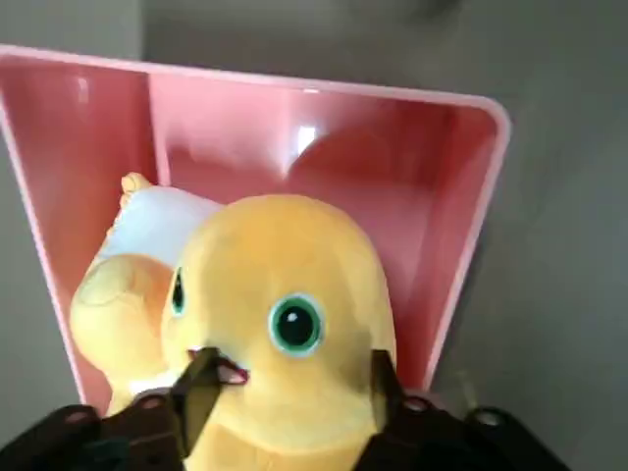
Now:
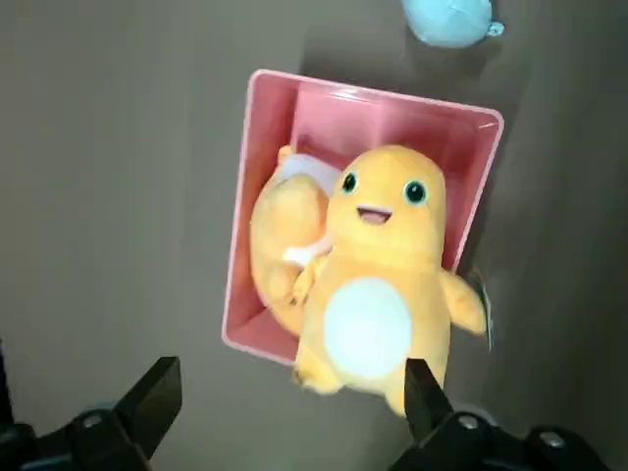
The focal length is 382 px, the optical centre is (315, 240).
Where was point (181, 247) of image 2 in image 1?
[50, 307]
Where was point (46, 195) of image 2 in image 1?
out of view
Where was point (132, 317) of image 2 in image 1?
[19, 388]
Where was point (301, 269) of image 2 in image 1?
hidden
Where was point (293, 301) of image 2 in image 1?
hidden
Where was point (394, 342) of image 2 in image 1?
out of view
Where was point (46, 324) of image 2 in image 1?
out of view
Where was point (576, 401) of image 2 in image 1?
out of view
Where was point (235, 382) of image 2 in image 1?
hidden
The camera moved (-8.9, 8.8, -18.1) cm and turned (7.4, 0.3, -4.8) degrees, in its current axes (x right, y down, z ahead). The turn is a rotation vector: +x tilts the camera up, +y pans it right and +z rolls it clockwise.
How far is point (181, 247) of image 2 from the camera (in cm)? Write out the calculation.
In image 1: (50, 307)
Lens distortion: small
Corrected for the turn = (50, 307) rotated by (-7.4, -0.3, 4.8) degrees = (33, 336)
Disparity in x = 33 - 181 = -148 px
Pixels from centre = 33 - 315 = -282 px
Depth = (focal length * move right - pixels from centre * move ahead) / disparity = (382 * (-8.9) - (-282) * (-18.1)) / (-148) = (-3399.8 - 5104.2) / (-148) = -8504 / (-148) = 57.5 cm
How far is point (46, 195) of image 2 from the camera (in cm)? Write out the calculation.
In image 1: out of view, so can't triangulate
Estimated depth ≈ 60.8 cm
